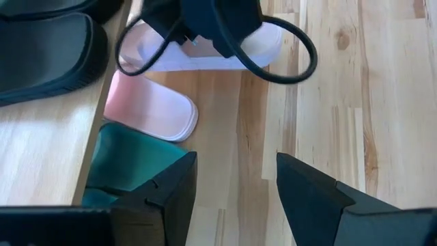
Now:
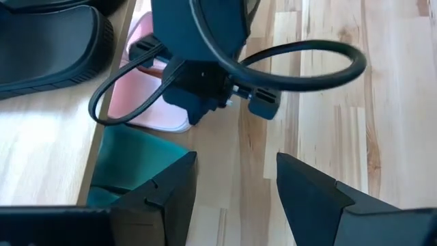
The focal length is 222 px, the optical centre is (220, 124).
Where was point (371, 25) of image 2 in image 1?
[368, 27]
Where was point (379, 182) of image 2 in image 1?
[377, 183]
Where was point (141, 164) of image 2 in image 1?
[139, 164]
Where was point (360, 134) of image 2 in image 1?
[357, 134]
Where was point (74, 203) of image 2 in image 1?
[70, 203]
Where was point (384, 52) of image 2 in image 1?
[381, 54]
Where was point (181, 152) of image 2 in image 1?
[179, 152]
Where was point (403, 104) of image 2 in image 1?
[400, 105]
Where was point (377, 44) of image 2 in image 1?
[374, 45]
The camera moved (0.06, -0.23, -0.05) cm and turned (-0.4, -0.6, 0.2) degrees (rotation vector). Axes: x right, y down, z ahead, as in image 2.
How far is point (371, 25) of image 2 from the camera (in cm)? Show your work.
Same point in image 1: (368, 27)
Lens distortion: small
With the camera's turn undone = (368, 27) rotated by (0.4, 0.6, -0.2) degrees = (372, 24)
Disparity in x = 372 − 371 = 1 px, too small to triangulate
Depth ≈ 35.0 cm
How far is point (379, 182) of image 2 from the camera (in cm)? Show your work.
Same point in image 1: (377, 183)
Lens distortion: small
With the camera's turn undone = (377, 183) rotated by (0.4, 0.6, -0.2) degrees = (380, 181)
Disparity in x = 380 − 379 = 1 px, too small to triangulate
Depth ≈ 29.0 cm
